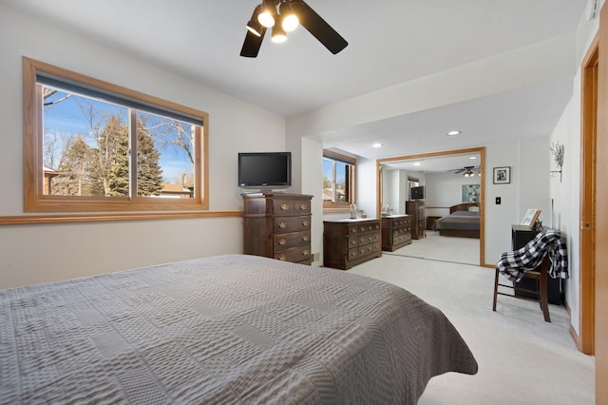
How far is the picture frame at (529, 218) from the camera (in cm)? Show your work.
Opposite edges: (535, 208), (526, 226)
True size ~ 27.0 cm
Size in the image = sqrt((535 - 526)**2 + (226 - 208)**2) = 20 px
Focal length ~ 250 px
Depth = focal length * true size / size in the image = 250 * 27.0 / 20 = 337.5 cm
